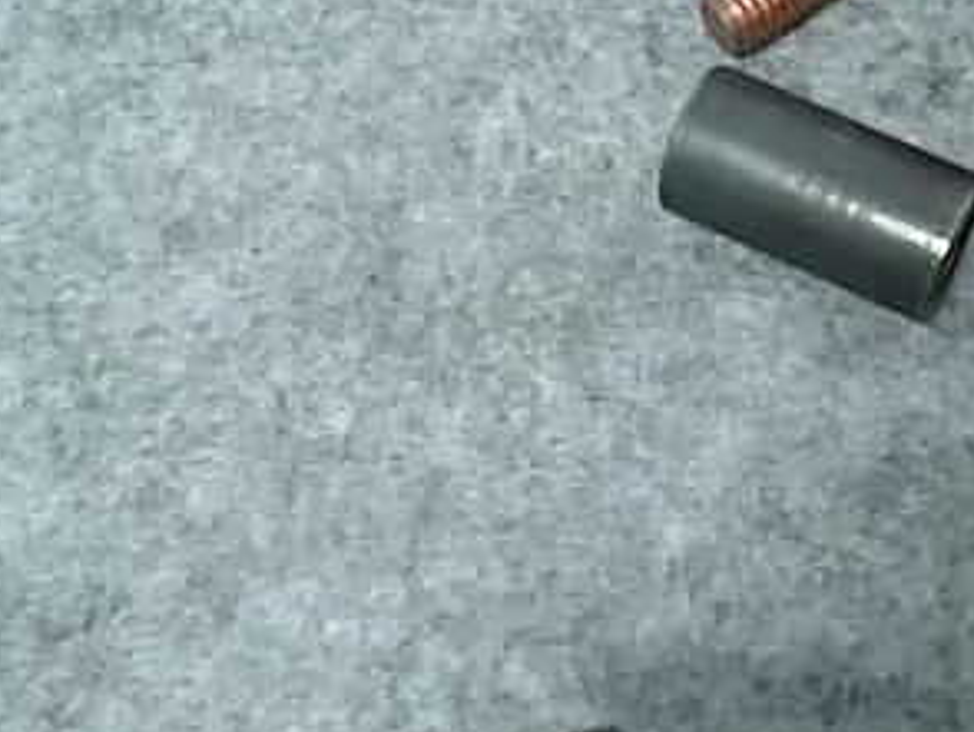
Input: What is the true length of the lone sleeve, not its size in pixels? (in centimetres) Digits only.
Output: 3.5
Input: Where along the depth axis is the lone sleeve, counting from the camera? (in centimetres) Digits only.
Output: 16.4
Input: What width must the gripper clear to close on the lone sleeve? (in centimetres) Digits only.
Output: 1.7
